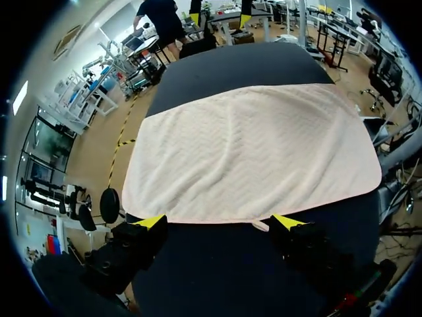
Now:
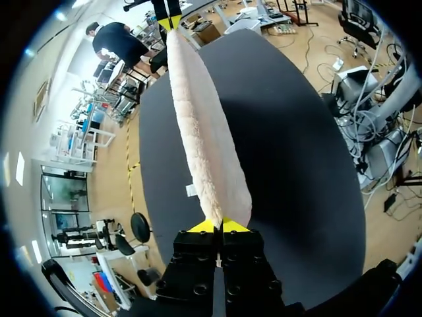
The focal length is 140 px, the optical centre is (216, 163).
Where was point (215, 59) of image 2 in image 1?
[263, 54]
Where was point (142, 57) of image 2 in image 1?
[176, 40]
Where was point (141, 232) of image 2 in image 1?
[109, 210]
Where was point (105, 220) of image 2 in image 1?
[76, 187]
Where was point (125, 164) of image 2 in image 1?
[117, 138]
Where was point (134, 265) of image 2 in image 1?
[91, 243]
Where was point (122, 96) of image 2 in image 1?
[141, 71]
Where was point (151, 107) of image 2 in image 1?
[179, 74]
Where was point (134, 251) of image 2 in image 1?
[95, 229]
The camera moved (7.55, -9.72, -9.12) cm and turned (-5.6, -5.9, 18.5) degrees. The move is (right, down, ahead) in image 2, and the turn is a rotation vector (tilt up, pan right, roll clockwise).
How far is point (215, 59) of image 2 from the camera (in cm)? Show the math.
Same point in image 1: (263, 54)
Lens distortion: too large to triangulate
Estimated depth: about 43.2 cm
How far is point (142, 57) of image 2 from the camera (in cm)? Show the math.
Same point in image 1: (176, 40)
Lens distortion: too large to triangulate
Estimated depth: about 134.4 cm
